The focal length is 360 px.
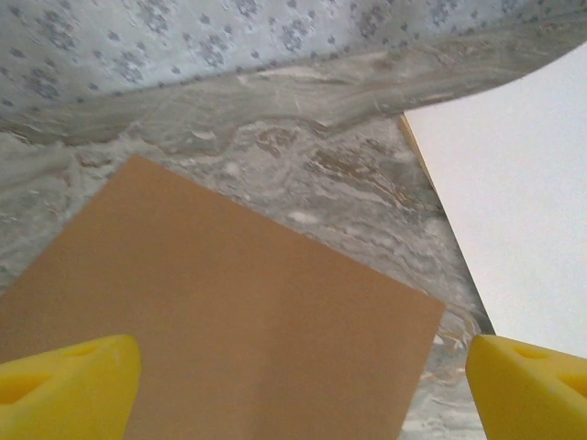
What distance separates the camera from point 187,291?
1.212 ft

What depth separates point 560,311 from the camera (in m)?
0.350

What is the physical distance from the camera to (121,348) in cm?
8.5

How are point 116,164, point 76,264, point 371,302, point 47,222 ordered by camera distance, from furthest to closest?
point 116,164 > point 47,222 > point 76,264 > point 371,302

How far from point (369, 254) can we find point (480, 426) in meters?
0.181

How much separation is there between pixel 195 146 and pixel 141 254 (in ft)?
0.511

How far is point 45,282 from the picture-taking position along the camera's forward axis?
37.8cm

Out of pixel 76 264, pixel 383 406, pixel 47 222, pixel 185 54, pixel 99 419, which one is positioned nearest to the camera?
pixel 99 419

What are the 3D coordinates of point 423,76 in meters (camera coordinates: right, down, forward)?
(0.180, -0.207, 0.513)

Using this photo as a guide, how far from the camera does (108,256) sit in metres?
0.390

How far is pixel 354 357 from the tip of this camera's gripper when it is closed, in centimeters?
26.5

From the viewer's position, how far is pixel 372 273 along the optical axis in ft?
1.225

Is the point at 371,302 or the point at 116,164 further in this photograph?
the point at 116,164

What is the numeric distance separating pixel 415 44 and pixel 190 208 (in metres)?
0.419

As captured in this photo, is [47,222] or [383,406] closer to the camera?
[383,406]

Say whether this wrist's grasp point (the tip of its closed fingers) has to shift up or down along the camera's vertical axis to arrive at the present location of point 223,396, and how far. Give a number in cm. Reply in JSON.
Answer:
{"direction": "down", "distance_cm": 12.4}

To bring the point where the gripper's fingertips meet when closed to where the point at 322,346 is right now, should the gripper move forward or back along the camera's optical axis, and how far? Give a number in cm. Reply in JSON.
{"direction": "forward", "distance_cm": 24.8}

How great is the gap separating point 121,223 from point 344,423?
1.030 ft

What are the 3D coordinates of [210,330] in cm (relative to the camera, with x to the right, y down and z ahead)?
(-8.5, 10.7, 35.1)

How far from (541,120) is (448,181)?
0.559 ft

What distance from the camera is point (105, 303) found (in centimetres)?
36.5

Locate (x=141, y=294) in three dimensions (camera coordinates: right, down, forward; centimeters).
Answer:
(-16.1, 7.6, 36.9)

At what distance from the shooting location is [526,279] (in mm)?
366

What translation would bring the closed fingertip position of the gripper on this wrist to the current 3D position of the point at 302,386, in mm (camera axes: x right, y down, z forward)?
(3, 116, 232)

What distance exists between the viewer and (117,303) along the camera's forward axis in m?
0.365

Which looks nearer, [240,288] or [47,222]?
[240,288]

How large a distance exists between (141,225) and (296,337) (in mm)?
216
